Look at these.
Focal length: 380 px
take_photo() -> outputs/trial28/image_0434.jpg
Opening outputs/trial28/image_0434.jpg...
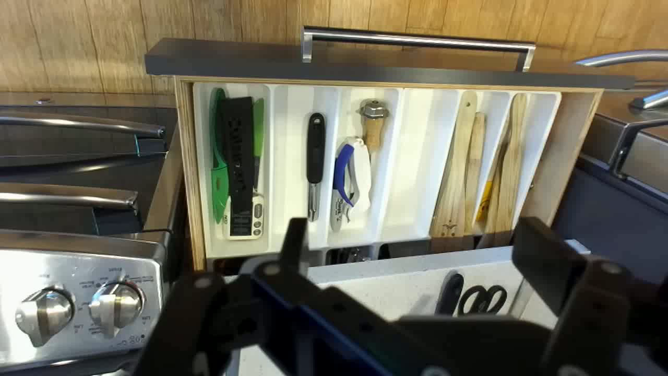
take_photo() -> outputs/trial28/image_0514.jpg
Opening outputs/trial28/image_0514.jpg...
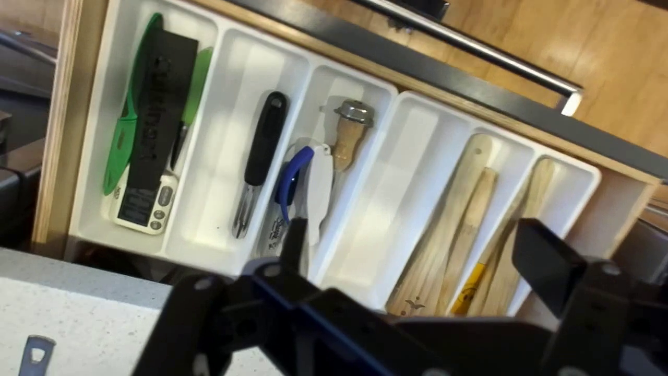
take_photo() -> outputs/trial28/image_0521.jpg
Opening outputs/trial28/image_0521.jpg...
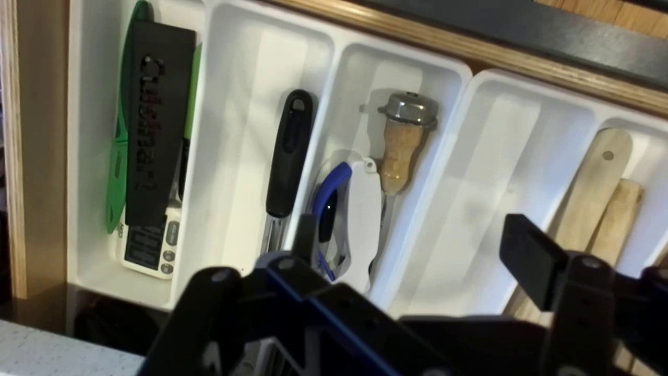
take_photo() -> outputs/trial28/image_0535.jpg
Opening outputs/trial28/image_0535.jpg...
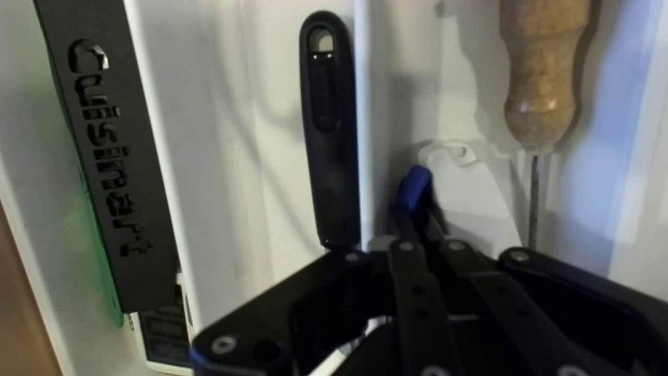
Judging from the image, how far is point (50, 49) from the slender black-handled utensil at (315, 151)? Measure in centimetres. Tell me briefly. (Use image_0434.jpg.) Approximately 61.1cm.
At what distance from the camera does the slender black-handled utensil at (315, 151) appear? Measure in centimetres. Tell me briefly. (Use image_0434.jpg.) Roughly 59.2cm from the viewpoint.
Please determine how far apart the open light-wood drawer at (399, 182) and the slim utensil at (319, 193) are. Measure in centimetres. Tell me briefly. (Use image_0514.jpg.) ~11.1cm
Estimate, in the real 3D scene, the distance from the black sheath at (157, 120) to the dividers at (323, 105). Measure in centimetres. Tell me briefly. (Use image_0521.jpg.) The distance is about 14.7cm.
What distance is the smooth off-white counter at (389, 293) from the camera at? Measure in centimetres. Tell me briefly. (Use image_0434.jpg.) 64.4cm or so.
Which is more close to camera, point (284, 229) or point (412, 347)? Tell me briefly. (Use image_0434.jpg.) Point (412, 347) is nearer.
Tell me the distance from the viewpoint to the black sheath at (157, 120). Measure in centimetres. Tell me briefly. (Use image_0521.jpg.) 32.5cm.
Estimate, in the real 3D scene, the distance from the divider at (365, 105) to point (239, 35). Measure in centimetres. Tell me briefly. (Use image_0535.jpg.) I get 8.5cm.
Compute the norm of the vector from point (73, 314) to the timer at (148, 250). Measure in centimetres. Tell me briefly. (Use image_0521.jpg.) About 9.2cm, straight-line.
